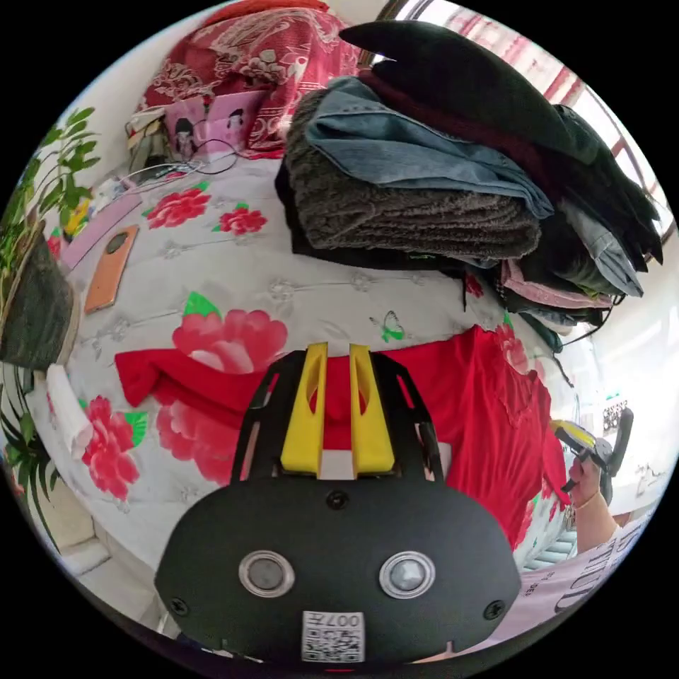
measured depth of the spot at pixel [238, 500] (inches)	1.7
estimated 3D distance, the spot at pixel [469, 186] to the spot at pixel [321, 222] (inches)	6.2
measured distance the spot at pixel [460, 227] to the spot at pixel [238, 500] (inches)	11.5
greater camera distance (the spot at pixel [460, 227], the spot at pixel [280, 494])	spot at pixel [460, 227]
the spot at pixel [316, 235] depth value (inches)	8.2
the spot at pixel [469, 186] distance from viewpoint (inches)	5.1
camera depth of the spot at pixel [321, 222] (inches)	7.5
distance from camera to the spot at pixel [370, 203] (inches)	6.1
